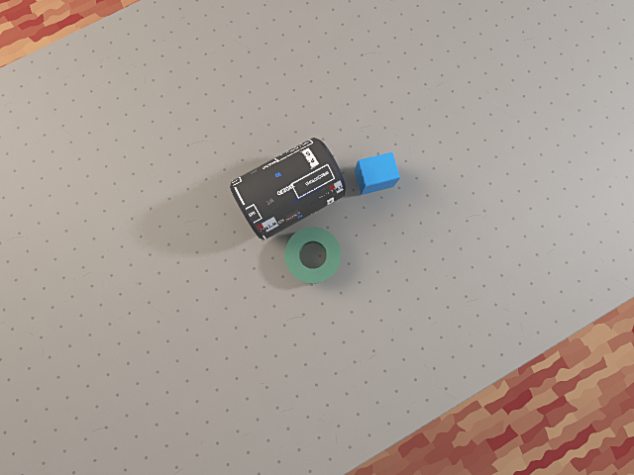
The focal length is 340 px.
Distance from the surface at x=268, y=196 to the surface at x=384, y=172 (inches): 5.3
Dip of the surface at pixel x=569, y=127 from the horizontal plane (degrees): 0
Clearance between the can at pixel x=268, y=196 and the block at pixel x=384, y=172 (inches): 0.9
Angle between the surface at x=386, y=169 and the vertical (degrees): 90
